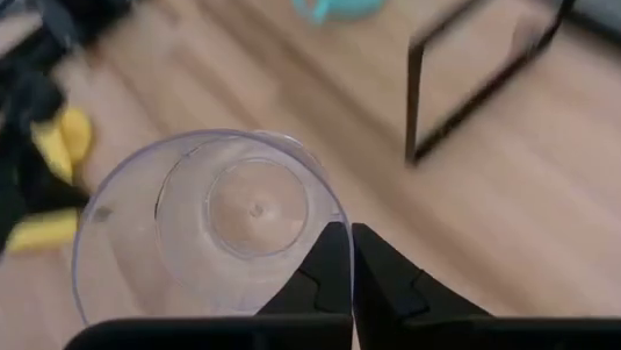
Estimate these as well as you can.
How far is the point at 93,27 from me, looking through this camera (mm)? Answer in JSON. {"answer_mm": 555}
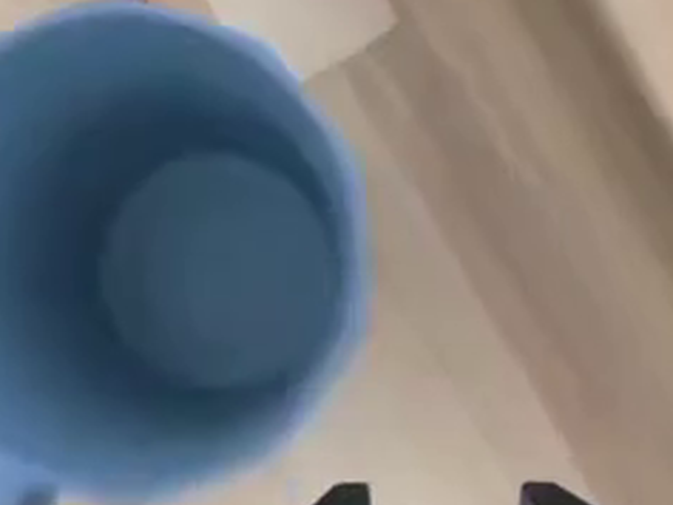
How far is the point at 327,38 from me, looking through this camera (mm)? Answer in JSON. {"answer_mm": 266}
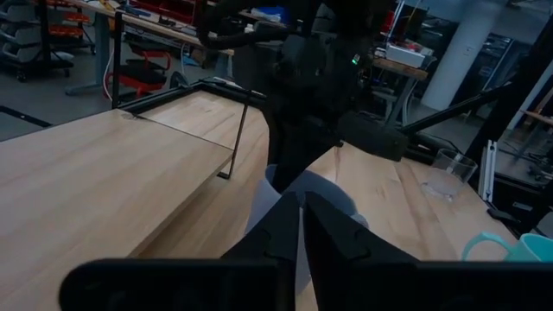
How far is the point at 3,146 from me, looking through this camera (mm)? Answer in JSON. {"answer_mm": 274}
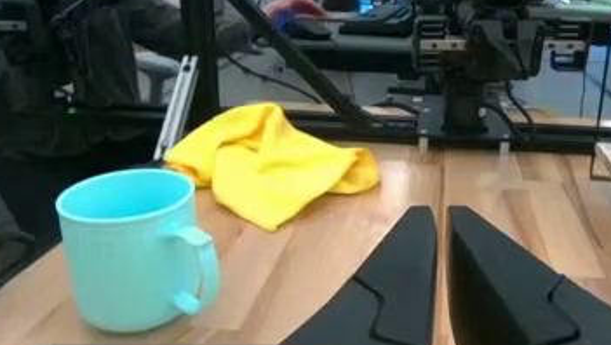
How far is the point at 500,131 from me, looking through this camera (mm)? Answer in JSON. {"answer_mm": 733}
